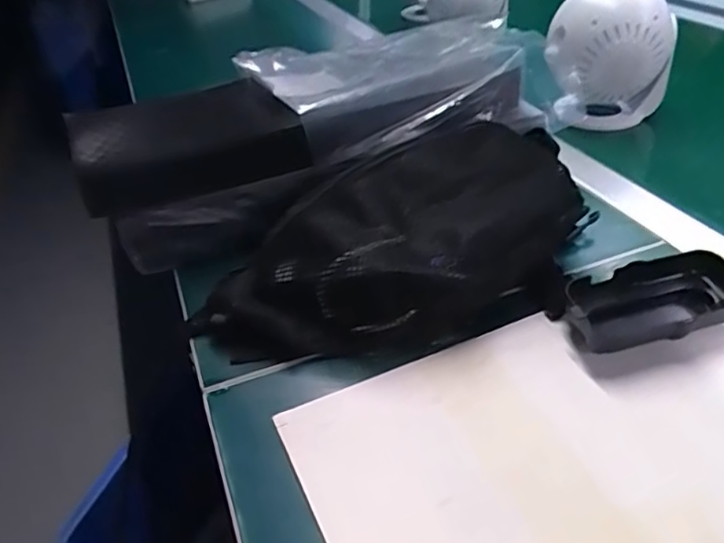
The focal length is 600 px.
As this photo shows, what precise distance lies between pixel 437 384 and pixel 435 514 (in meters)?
0.08

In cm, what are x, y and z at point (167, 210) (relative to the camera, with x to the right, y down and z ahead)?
(-14.6, -4.5, 45.9)

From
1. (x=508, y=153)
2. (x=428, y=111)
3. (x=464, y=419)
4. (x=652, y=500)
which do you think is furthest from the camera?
(x=428, y=111)

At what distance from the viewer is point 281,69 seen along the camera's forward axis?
530mm

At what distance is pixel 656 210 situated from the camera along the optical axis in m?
0.50

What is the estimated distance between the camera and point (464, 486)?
0.29 metres

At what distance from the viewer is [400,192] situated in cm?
42.1

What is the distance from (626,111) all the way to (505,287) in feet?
1.10

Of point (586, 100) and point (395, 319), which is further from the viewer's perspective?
point (586, 100)

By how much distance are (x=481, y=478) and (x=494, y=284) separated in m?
0.13

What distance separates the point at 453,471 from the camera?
0.30 metres

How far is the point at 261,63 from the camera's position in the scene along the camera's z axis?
0.53 m

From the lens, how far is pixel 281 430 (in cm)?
33.3

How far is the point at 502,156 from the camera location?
419 millimetres

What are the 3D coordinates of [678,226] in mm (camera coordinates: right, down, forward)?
(262, -37, 494)

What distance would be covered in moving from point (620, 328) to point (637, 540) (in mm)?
138

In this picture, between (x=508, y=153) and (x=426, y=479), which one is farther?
(x=508, y=153)

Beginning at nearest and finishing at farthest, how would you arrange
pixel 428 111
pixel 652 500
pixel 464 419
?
pixel 652 500 → pixel 464 419 → pixel 428 111

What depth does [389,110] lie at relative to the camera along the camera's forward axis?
0.47 m

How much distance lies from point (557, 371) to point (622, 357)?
0.132 feet

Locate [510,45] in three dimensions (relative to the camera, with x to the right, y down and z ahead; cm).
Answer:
(12.2, -18.6, 50.3)

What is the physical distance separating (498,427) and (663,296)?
0.14 m

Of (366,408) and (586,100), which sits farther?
(586,100)
